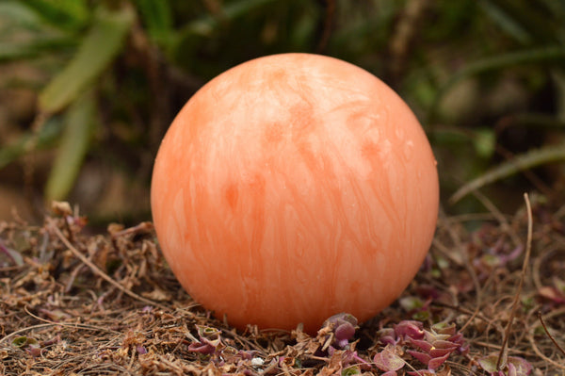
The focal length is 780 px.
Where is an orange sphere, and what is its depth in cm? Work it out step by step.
Position in the image: (295, 192)
Edge pixels: (153, 212), (436, 172)
Size in the image = √((436 - 153)² + (212 - 172)²) = 286 px
True size ≈ 10.9 cm
Distance = focal length · true size / size in the image = 780 · 10.9 / 286 = 29.7 cm
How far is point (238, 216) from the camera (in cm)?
29.4
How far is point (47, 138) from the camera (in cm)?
53.4
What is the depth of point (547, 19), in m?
0.517
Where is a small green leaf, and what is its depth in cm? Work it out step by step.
Position in the image: (72, 148)
Edge pixels: (55, 200), (89, 91)
Size in the image = √((89 - 55)² + (200 - 91)²) = 114 px
True size ≈ 7.1 cm
Distance = focal length · true size / size in the image = 780 · 7.1 / 114 = 48.6 cm
